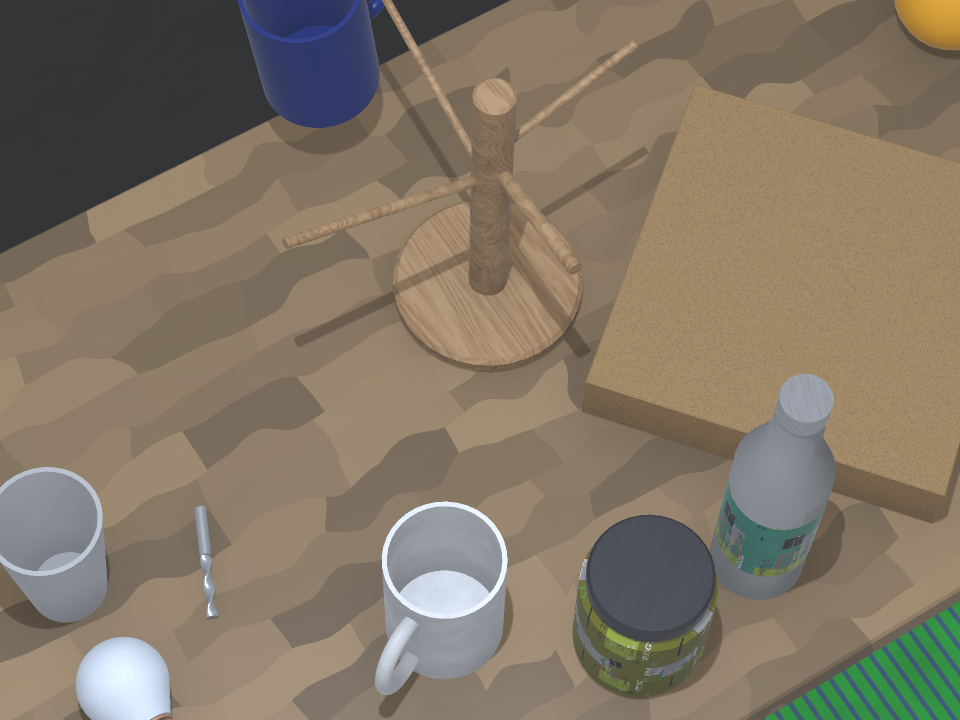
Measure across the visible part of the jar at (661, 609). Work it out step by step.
Physical size ≈ 8.0 cm
Edges: (578, 589), (710, 622)
Size in the image = √((710 - 578)² + (622 - 589)²) = 136 px
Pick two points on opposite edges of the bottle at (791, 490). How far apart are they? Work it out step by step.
Physical size ≈ 5.8 cm
Edges: (730, 470), (826, 502)
Size in the image = √((826 - 730)² + (502 - 470)²) = 101 px
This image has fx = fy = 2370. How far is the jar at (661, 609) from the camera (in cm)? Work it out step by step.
Distance from the camera = focal length · physical size / size in the image = 2370 · 8.0 / 136 = 139.4 cm
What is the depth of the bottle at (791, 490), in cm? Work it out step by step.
Distance from the camera = focal length · physical size / size in the image = 2370 · 5.8 / 101 = 136.1 cm
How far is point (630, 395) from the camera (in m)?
1.510
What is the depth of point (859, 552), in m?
1.513
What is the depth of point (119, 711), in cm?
141.1
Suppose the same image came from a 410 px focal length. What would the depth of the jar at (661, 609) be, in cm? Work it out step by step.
Distance from the camera = focal length · physical size / size in the image = 410 · 8.0 / 136 = 24.1 cm
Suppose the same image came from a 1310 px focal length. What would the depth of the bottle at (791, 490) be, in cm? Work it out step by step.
Distance from the camera = focal length · physical size / size in the image = 1310 · 5.8 / 101 = 75.2 cm
